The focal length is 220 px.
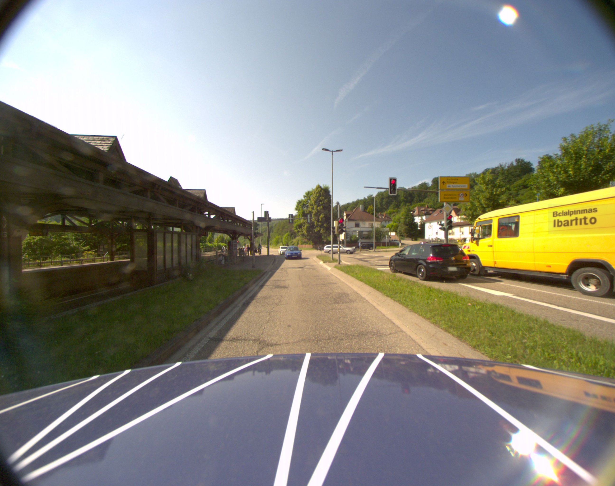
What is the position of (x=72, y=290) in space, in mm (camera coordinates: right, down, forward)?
(-12625, 2376, 11515)

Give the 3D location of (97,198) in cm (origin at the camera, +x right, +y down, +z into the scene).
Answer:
(-528, -117, 541)

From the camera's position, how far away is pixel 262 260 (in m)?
23.2

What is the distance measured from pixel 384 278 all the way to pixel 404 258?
1.87 meters

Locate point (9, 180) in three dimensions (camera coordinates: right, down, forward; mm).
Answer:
(-5159, -1107, 3718)

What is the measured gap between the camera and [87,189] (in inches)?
201

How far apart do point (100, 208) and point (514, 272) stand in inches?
504

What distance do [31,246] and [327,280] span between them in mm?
33569

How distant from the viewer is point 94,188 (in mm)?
6013

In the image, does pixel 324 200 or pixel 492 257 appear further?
pixel 324 200

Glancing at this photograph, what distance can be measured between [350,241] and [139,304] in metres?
49.5

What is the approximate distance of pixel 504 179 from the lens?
2401 centimetres

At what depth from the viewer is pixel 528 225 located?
7.05m

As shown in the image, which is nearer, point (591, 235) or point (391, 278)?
point (591, 235)

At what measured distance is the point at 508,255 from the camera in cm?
768

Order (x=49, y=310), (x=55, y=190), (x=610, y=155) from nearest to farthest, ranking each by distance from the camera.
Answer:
1. (x=49, y=310)
2. (x=55, y=190)
3. (x=610, y=155)

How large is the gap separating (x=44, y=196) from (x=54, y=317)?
2441mm

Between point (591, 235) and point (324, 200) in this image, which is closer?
point (591, 235)

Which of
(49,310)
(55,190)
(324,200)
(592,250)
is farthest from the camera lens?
(324,200)

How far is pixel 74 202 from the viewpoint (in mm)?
4848

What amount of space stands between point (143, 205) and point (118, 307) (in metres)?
3.23

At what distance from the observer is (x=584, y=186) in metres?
13.2

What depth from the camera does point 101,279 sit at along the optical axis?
1329 centimetres
